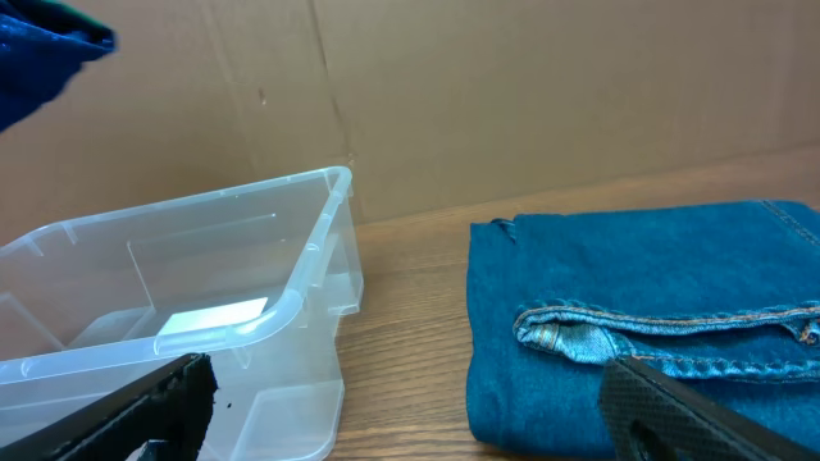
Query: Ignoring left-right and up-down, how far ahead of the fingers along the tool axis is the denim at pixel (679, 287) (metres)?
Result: 0.192 m.
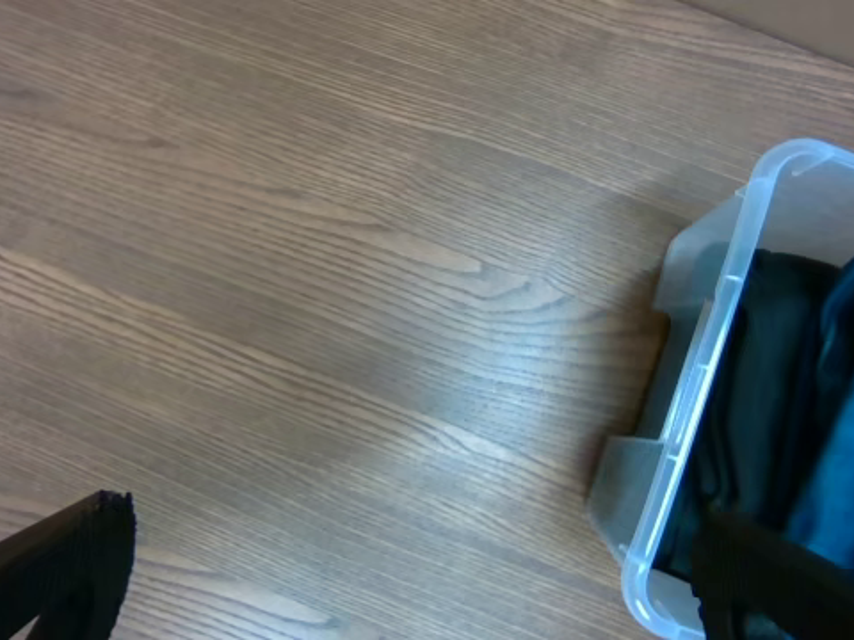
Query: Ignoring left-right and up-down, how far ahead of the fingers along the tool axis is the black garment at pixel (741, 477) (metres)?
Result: 0.183 m.
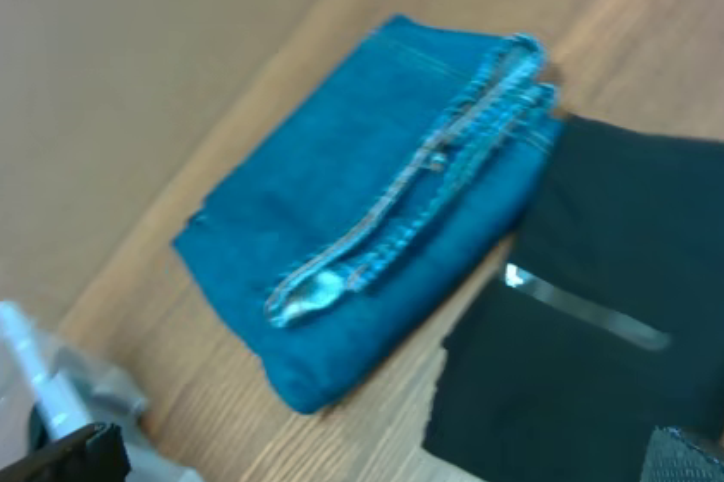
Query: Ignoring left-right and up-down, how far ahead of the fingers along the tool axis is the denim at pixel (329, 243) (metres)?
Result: 0.313 m.
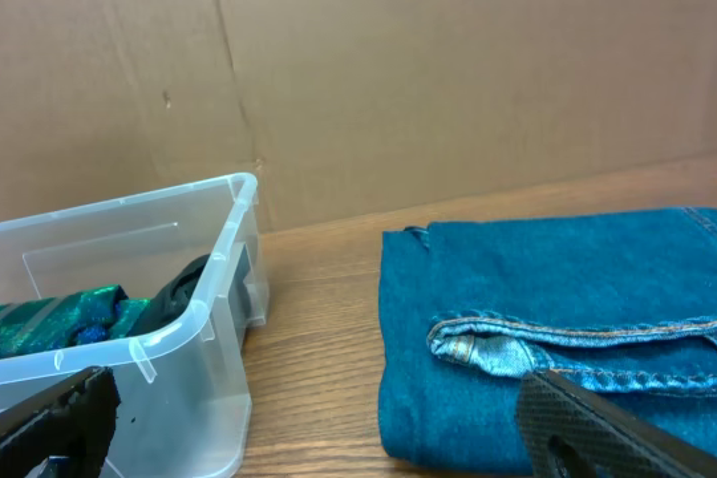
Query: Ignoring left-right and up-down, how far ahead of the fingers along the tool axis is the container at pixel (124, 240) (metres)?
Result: 0.361 m.
